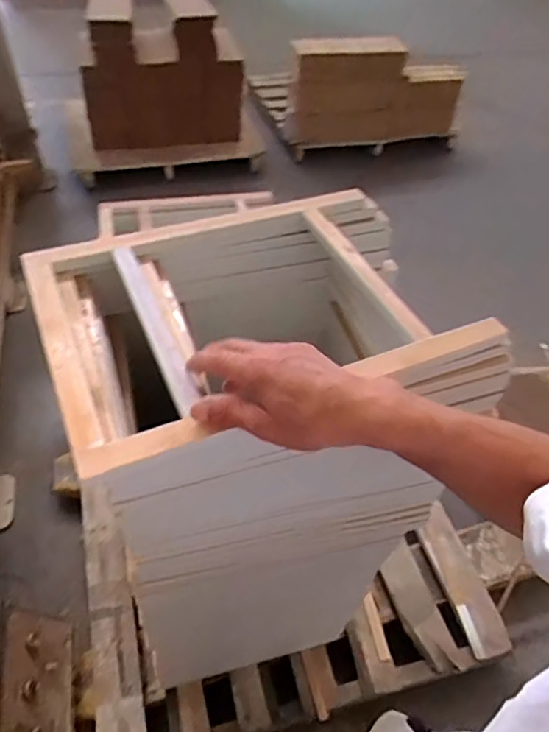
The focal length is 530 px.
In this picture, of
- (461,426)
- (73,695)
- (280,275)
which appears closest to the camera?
(461,426)

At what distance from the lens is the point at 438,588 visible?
1399 millimetres

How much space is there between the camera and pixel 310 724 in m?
1.248

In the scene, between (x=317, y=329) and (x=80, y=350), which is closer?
(x=80, y=350)

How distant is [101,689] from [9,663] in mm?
239

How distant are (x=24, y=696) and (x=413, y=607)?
35.62 inches

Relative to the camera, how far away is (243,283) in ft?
2.309

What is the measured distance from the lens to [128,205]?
126.2cm

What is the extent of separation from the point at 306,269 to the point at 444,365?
255 mm

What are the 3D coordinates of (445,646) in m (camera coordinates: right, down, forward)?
(0.422, 0.691, 1.313)

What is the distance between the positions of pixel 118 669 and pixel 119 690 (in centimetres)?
4.1

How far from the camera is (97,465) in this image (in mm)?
384

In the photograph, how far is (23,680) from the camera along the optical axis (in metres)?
1.064

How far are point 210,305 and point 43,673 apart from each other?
0.928 meters

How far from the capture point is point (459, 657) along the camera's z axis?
1295mm

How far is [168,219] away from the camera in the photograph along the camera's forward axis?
1.289 m

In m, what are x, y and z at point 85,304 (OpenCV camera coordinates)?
(-0.190, -0.062, 0.537)

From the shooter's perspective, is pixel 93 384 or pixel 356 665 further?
pixel 356 665

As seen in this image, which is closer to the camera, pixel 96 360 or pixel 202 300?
pixel 96 360

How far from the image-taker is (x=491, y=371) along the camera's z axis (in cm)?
51.8

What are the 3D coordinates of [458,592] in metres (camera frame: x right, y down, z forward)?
(0.484, 0.595, 1.398)

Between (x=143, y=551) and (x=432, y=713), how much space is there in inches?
39.58

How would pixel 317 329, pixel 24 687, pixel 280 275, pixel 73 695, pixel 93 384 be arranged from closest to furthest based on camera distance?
pixel 93 384 < pixel 280 275 < pixel 317 329 < pixel 24 687 < pixel 73 695
